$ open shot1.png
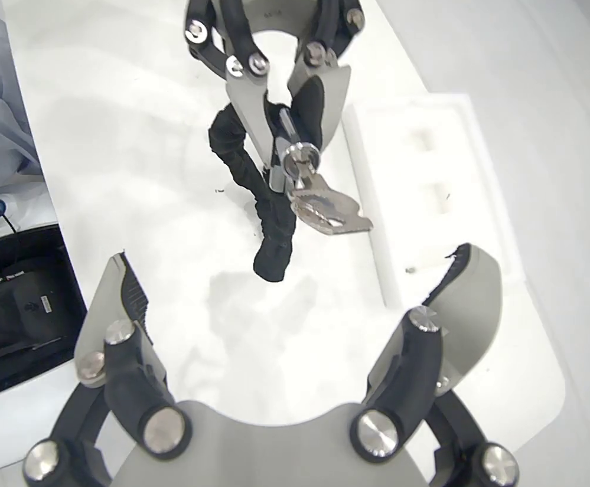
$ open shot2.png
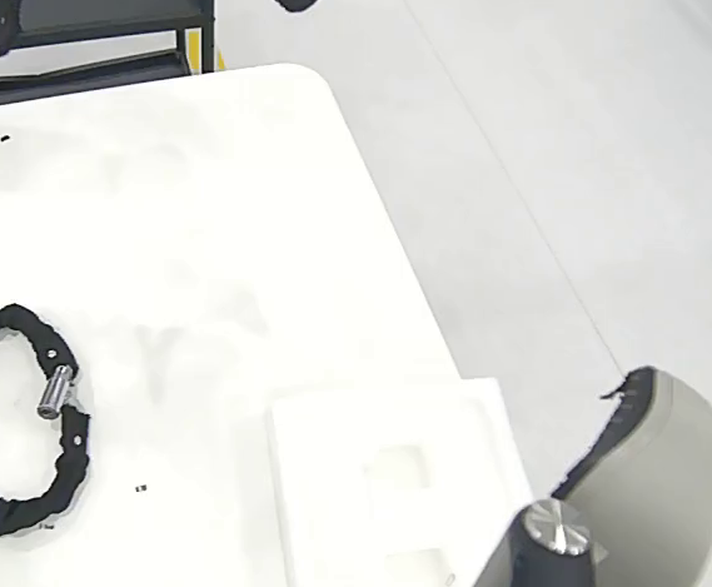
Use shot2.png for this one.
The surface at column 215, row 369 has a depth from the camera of 53.2cm.
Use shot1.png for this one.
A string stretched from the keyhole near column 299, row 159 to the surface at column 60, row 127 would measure 41.2cm.
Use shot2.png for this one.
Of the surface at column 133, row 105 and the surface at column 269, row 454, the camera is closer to the surface at column 269, row 454.
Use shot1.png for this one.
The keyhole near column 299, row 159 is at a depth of 13.7cm.
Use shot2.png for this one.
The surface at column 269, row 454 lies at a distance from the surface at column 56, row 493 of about 17.8cm.
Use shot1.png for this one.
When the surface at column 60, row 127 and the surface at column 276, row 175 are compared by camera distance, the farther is the surface at column 60, row 127.
